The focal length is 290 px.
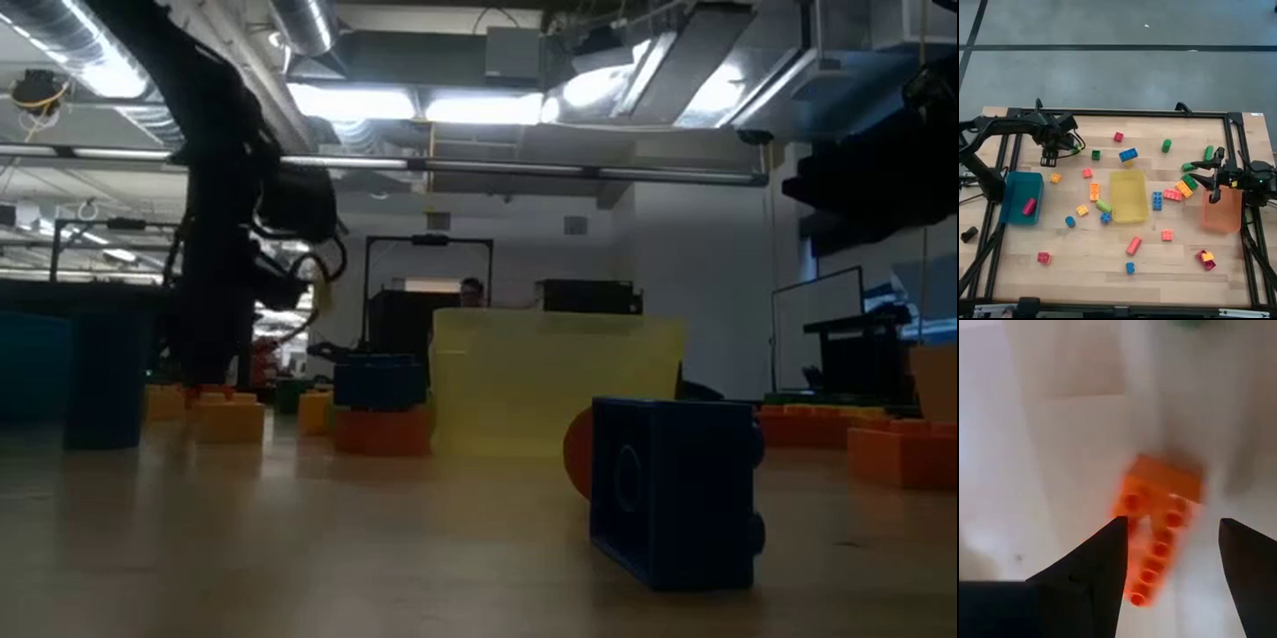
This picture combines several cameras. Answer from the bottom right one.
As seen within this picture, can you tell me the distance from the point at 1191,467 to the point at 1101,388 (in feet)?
0.161

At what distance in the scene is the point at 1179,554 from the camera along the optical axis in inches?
5.50

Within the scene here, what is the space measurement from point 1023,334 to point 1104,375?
0.037 metres

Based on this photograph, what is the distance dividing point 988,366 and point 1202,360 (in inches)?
3.60

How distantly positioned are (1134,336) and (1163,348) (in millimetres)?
12

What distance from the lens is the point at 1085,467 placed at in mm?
136

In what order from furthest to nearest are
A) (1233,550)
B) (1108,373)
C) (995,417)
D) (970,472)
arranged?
(970,472), (995,417), (1108,373), (1233,550)

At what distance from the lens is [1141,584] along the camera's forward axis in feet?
0.445

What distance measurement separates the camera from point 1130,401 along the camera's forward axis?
0.375 feet

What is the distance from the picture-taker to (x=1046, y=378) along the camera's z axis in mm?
122

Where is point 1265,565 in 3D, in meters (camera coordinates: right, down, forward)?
(0.037, 0.022, 0.069)

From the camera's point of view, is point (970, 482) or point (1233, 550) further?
point (970, 482)

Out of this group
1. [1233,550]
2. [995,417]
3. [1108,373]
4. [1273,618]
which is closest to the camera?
[1273,618]

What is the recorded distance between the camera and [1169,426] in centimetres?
11.3

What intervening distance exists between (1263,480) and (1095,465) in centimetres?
7.2

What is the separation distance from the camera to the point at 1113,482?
134 mm

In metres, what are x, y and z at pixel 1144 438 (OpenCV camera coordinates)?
(0.011, -0.017, 0.119)

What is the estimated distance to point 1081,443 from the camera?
0.131 metres

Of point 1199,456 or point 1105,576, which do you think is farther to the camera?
point 1199,456

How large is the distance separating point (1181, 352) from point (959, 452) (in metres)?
0.125

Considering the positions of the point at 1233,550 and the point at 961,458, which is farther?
the point at 961,458

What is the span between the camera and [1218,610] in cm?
14.7

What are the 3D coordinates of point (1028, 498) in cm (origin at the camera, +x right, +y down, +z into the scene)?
(-4.7, 1.0, 15.6)
